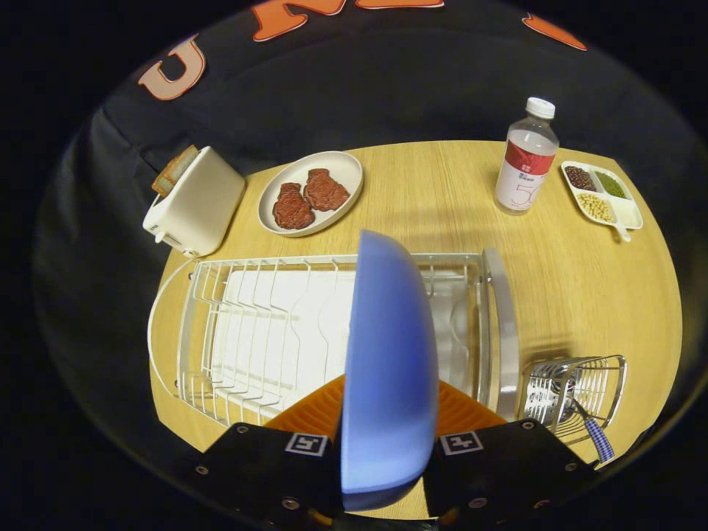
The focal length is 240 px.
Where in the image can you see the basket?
[571, 394]

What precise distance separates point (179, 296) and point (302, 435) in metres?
0.49

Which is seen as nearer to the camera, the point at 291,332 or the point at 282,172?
the point at 291,332

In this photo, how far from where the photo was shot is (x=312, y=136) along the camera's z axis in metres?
0.47

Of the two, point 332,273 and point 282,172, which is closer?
point 332,273

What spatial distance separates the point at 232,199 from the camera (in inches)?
17.12

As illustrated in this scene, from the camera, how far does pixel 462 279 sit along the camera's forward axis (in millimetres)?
247

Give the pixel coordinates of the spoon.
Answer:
(596,435)

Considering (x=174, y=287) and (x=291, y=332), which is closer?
(x=291, y=332)

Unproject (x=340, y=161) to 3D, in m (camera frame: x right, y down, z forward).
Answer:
(-0.029, -0.217, 0.402)

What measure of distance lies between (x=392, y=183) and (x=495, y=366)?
12.99 inches

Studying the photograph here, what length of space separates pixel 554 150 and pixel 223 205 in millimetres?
523

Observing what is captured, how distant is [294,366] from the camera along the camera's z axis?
265 mm

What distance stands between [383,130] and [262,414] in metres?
0.61

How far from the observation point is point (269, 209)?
0.40 metres

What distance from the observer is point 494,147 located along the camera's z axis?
1.123ft

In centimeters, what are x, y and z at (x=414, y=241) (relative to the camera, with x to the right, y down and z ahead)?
(7.7, -3.6, 30.3)

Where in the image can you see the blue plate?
(387, 354)

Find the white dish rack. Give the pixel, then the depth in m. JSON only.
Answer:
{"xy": [258, 324], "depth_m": 0.303}

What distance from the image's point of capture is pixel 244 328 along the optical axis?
30.8 cm

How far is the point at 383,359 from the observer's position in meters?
0.08

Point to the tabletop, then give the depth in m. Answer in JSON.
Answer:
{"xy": [568, 265], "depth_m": 0.219}
